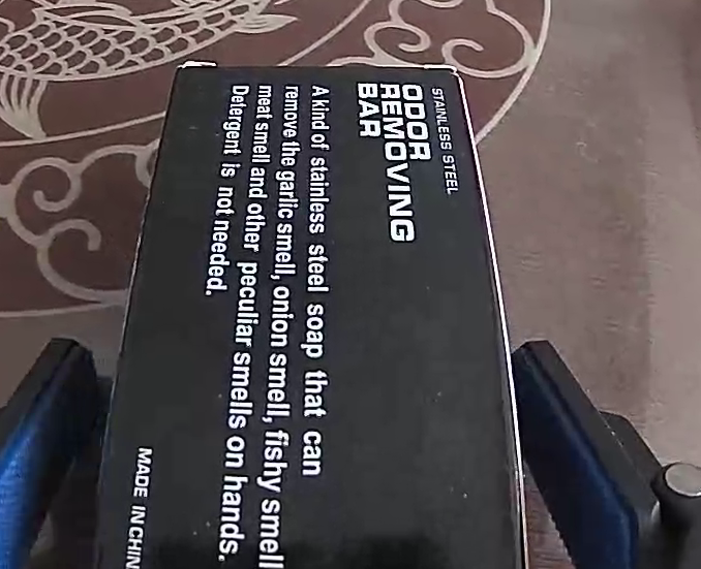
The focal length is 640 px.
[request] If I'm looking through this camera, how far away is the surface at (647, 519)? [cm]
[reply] 7 cm
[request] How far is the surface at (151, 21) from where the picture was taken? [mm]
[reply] 178 mm
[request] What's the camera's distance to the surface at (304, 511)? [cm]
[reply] 8 cm
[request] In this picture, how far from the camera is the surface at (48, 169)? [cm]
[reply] 15 cm
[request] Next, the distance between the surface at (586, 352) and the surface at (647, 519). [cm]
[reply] 7 cm
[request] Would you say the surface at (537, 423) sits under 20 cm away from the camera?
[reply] Yep
